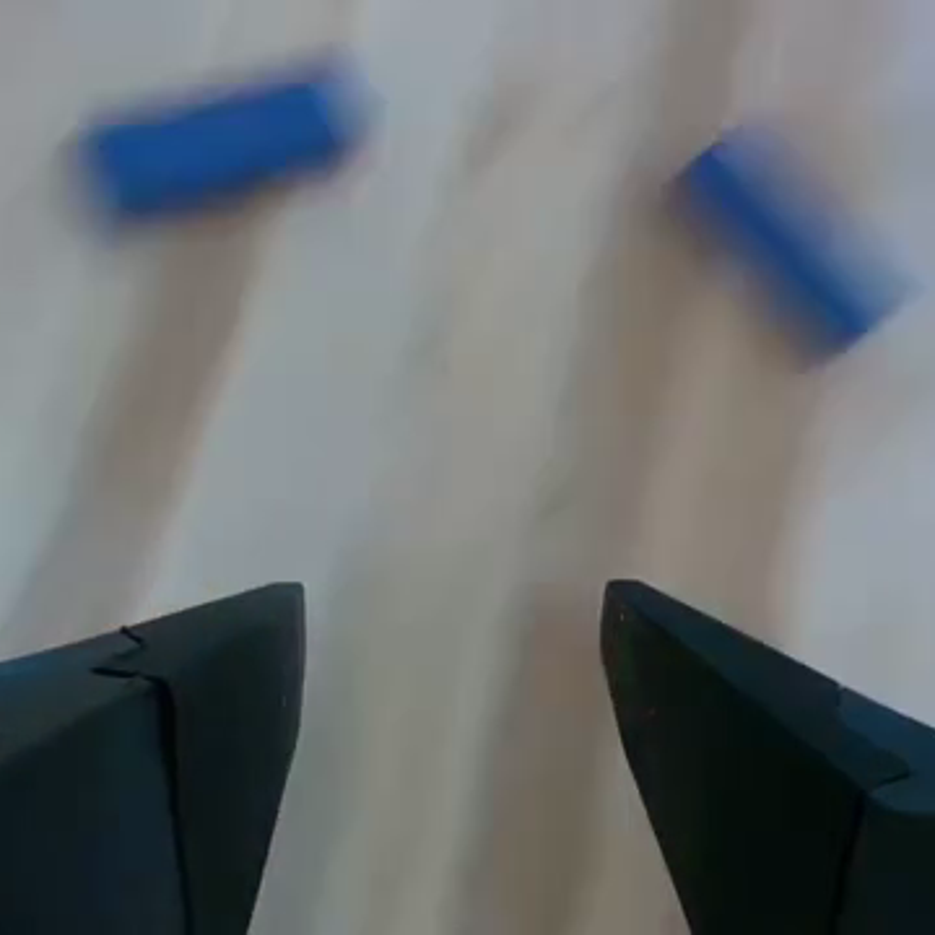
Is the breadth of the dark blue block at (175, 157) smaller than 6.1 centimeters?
yes
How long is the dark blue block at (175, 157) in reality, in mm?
71 millimeters, roughly.
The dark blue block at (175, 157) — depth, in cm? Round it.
The camera is 22 centimeters from the dark blue block at (175, 157).
